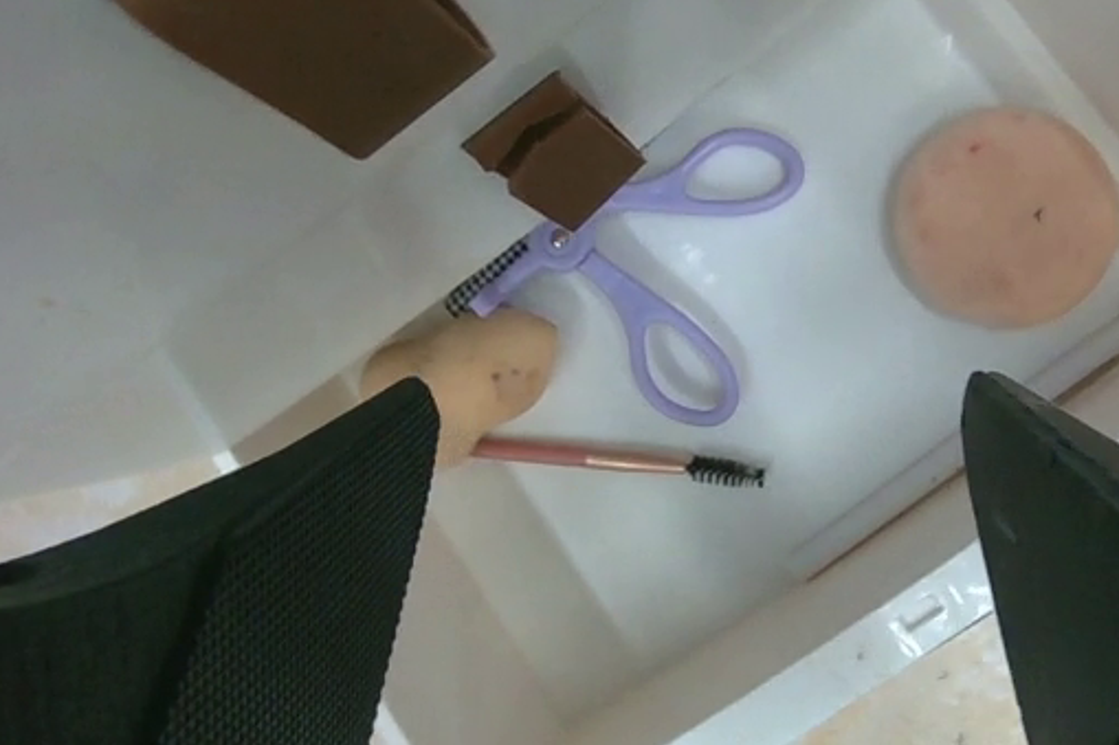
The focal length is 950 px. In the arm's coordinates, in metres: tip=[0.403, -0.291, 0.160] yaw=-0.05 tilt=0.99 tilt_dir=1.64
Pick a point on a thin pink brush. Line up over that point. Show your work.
Thin pink brush: pixel (713, 471)
Where the gripper would land: (777, 391)
Error right in the picture: about -0.018 m
Error up in the picture: about -0.023 m
Picture right, in the arm's axes = (cos(yaw), sin(yaw)) = (cos(-0.05), sin(-0.05)) = (0.999, -0.050)
Picture up, in the arm's axes = (-sin(yaw), cos(yaw)) = (0.050, 0.999)
Move = error right * picture right + error up * picture up = -0.018 * (0.999, -0.050) + (-0.023) * (0.050, 0.999) = (-0.019, -0.022) m
New position = tip + move = (0.403, -0.291) + (-0.019, -0.022) = (0.384, -0.313) m
Distance to move = sqrt((-0.019)^2 + (-0.022)^2) = 0.029 m
Lined up before moving (within 0.02 m)? 0.029 >= 0.02, so no
